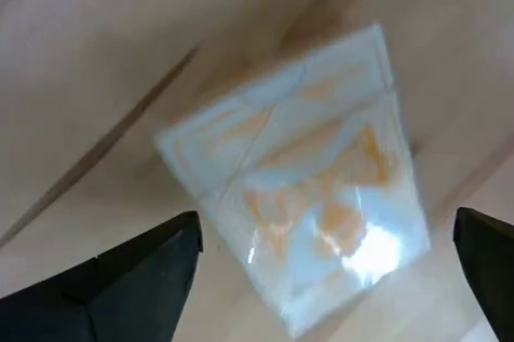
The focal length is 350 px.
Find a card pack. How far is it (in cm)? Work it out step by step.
Location: (303, 227)
Edges: (223, 238), (400, 121)
Size in the image = sqrt((400 - 223)^2 + (238 - 121)^2) = 212 px
True size: about 6.5 cm
Depth = focal length * true size / size in the image = 350 * 6.5 / 212 = 10.7 cm
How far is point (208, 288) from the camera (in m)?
0.133
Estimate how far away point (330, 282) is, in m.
0.126
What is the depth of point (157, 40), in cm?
9.4
